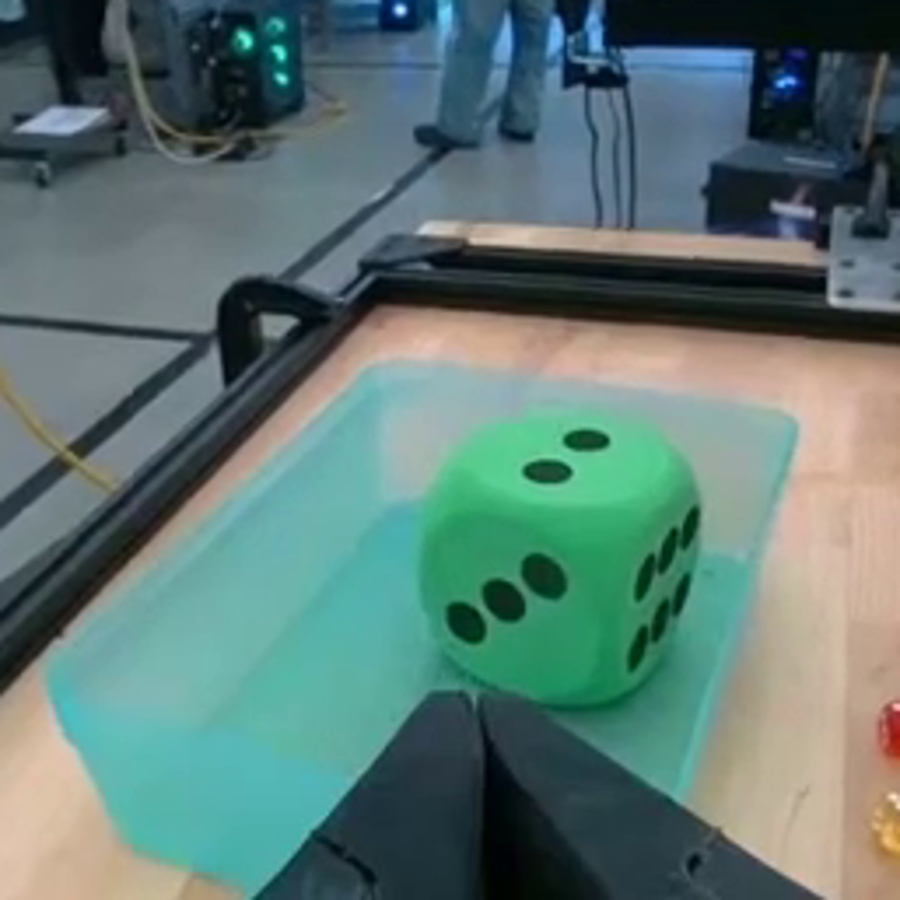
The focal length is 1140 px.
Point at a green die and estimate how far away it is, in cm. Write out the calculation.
Location: (562, 499)
Edge pixels: (421, 560), (695, 560)
Size in the image = 695 − 421 = 274 px
Real size ≈ 9.6 cm
Distance = focal length × real size / size in the image = 1140 × 9.6 / 274 = 39.9 cm
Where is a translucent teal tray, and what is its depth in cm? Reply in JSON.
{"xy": [236, 681], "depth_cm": 42.1}
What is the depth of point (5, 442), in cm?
241.5
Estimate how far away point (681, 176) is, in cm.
346.9
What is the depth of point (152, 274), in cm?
321.5
